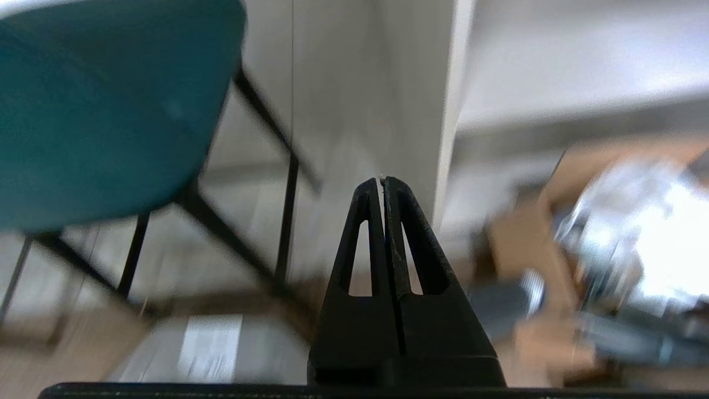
- Find the distance between the spot at pixel (566,330) and the camera. In cm, please.
= 56.5
- Find the distance between the spot at pixel (612,211) and the camera. In cm, please.
= 58.8
- Find the distance between the spot at pixel (184,306) and the camera. In cm, please.
= 89.4
